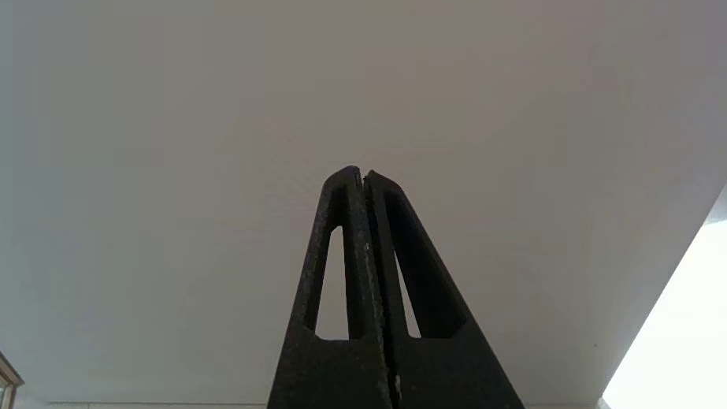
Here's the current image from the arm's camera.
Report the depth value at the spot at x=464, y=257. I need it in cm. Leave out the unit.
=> 61.3
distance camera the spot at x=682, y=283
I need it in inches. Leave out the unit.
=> 42.5
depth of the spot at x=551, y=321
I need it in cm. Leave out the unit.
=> 69.5
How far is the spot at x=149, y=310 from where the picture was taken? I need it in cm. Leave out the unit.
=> 67.4
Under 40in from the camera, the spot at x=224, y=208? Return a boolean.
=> true
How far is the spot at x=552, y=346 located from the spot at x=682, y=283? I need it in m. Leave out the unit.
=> 0.512
